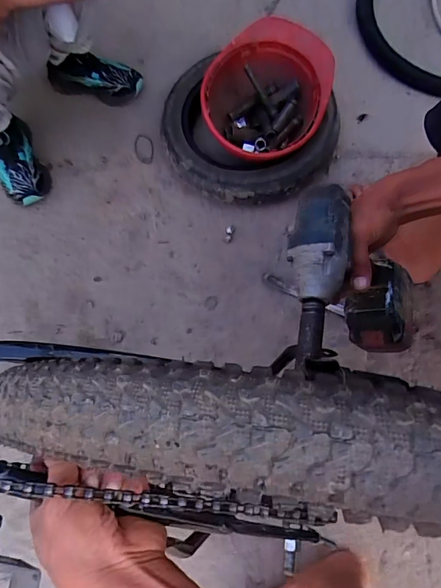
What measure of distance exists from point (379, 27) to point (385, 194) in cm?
76.2

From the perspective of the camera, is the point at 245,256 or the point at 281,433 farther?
the point at 245,256

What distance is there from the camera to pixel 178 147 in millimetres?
796

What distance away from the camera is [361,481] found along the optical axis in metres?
0.13

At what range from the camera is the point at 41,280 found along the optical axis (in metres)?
0.84

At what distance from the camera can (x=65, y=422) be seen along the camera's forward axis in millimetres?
170

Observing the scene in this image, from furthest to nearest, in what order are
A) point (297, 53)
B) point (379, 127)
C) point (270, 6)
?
point (270, 6)
point (379, 127)
point (297, 53)

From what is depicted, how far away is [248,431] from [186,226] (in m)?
0.72

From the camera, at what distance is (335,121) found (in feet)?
2.63

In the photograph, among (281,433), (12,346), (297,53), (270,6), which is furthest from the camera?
(270,6)

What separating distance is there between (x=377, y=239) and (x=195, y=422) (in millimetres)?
363

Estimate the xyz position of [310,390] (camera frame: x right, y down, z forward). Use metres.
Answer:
(0.032, 0.034, 0.142)

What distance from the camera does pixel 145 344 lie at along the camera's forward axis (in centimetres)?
78.2

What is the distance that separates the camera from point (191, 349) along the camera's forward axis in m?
0.77

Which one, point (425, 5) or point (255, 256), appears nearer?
point (255, 256)

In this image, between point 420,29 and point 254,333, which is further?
point 420,29

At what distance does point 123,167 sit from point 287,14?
1.846 ft

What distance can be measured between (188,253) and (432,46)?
2.498ft

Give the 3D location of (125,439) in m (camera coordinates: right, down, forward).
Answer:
(-0.035, 0.054, 0.154)

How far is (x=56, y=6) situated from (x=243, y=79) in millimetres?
329

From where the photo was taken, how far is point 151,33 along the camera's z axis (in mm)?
988

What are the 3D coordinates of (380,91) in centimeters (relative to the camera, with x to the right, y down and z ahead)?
(35.4, -44.7, 86.8)

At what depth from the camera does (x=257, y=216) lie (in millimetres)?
812
